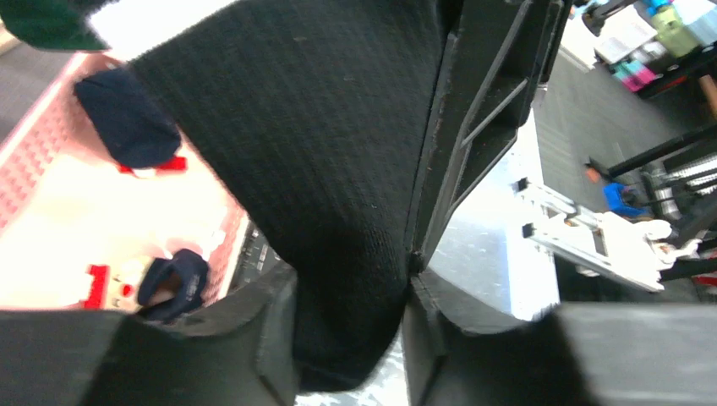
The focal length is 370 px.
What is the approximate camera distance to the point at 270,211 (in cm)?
9.1

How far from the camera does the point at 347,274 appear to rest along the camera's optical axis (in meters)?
0.099

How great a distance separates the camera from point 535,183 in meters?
0.790

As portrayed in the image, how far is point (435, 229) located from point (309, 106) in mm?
52

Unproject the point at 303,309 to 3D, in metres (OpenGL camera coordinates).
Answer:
(-0.015, -0.028, -0.099)

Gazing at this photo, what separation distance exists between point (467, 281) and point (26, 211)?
1.914 ft

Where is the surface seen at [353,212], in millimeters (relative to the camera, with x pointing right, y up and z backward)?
(-1, -2, -94)

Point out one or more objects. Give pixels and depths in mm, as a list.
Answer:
- navy sock (127, 118): 384 mm

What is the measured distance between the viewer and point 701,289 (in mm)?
3141

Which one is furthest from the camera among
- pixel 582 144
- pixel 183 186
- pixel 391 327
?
pixel 582 144

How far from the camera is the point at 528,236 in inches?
28.77

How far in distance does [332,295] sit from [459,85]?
0.221ft

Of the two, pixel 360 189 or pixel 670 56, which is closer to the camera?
pixel 360 189

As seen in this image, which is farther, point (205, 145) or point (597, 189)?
point (597, 189)

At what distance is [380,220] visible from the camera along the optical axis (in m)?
0.096

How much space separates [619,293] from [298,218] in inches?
43.17

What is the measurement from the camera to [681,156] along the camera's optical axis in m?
3.700

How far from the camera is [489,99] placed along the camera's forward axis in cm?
12.3
